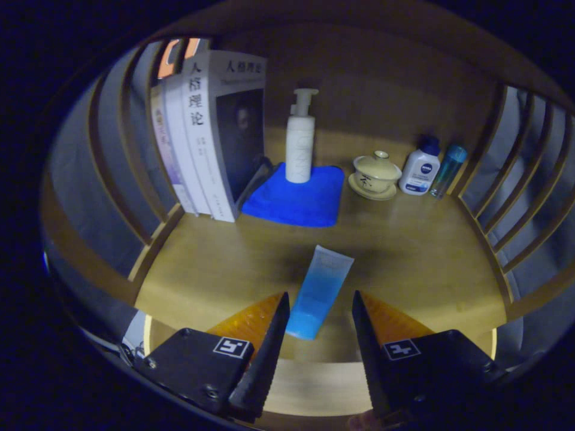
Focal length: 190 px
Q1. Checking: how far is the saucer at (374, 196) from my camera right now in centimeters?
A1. 28.5 cm

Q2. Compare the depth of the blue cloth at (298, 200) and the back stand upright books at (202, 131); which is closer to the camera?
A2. the back stand upright books

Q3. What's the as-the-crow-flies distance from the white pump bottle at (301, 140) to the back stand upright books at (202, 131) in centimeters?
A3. 15.3 cm

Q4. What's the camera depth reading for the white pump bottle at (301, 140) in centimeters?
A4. 27.2 cm

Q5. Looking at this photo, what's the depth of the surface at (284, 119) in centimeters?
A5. 29.2 cm

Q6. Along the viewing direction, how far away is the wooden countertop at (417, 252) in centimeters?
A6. 20.9 cm

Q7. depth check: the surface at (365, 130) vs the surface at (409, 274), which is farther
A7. the surface at (365, 130)

